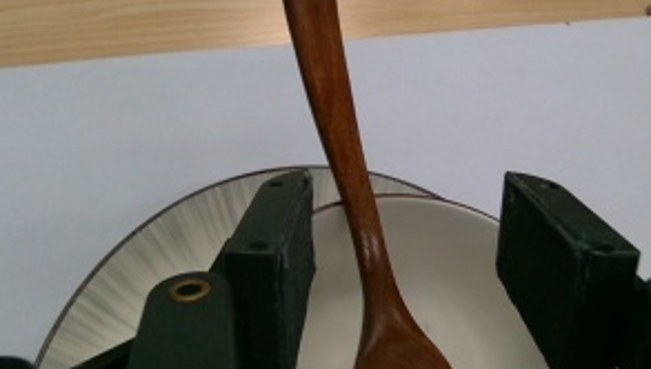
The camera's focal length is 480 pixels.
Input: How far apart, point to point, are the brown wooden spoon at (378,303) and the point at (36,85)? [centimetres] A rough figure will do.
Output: Approximately 22cm.
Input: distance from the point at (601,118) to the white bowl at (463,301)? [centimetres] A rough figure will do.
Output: I get 21cm.
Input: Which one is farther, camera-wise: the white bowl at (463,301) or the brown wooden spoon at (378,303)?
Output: I think the white bowl.
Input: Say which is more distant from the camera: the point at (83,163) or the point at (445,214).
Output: The more distant is the point at (83,163).
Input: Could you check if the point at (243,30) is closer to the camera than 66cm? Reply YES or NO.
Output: YES
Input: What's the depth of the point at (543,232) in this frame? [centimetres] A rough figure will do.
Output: It's about 8cm away.
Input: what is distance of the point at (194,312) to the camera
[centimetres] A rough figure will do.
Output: Approximately 7cm.
